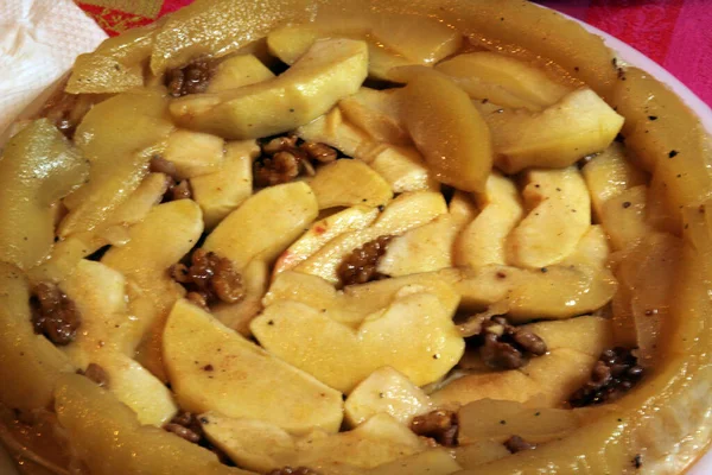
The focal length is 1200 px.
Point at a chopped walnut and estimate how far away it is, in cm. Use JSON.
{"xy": [502, 342], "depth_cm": 40.2}
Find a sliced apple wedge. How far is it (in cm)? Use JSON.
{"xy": [364, 341], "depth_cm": 39.8}
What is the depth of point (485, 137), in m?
0.45
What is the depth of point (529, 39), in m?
0.49
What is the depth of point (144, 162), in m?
0.46
